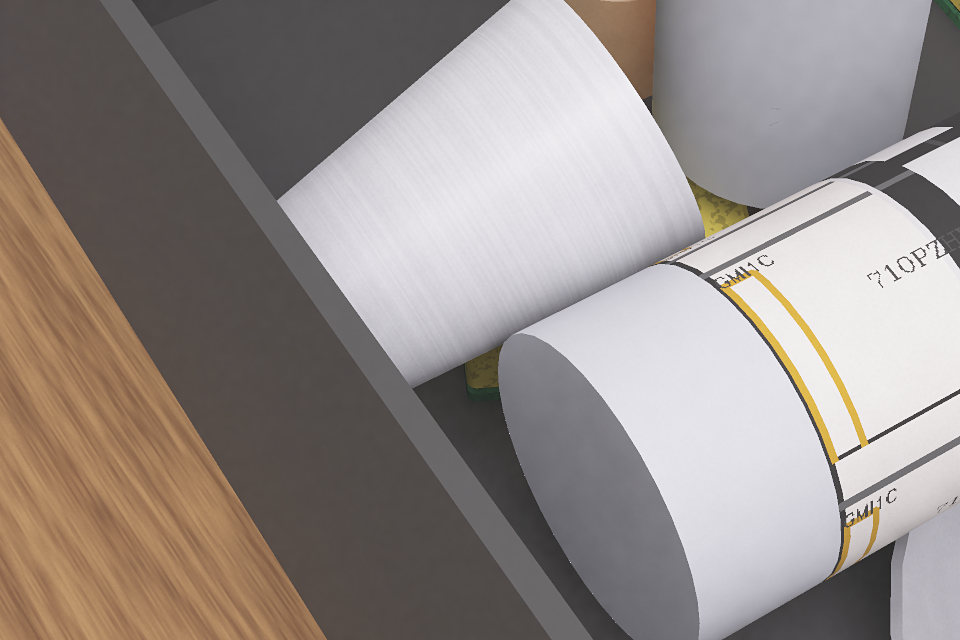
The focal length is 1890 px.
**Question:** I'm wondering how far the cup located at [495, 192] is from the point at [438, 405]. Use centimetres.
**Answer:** In the real scene, the point at [438, 405] and the cup located at [495, 192] are separated by 13.9 cm, point to point.

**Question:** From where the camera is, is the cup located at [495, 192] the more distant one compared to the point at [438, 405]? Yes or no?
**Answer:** No

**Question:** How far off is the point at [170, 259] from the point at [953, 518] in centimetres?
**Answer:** distance from the point at [953, 518] to the point at [170, 259] is roughly 22.5 cm

